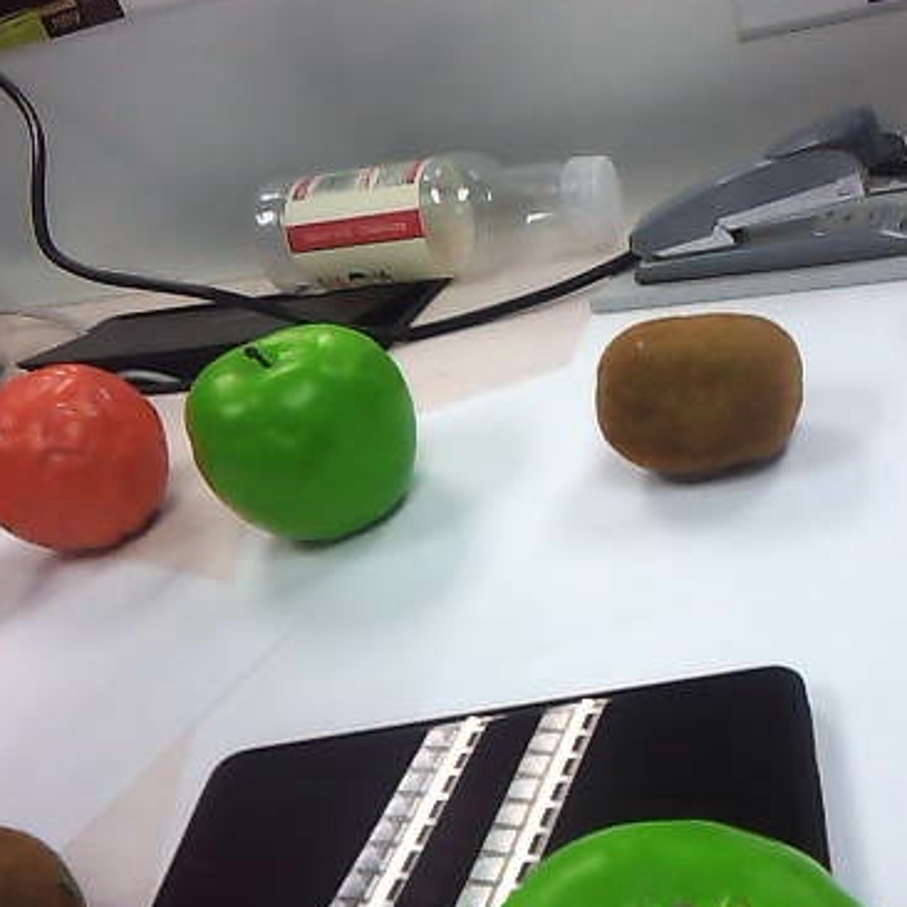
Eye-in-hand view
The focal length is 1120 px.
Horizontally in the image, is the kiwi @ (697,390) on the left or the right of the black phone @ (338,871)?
right
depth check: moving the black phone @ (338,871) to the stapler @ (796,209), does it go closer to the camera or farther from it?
farther
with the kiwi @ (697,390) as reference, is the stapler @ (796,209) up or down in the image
up
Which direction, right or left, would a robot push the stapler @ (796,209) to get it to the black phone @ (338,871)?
left
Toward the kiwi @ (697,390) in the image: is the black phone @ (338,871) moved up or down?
up
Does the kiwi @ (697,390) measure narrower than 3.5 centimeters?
nope
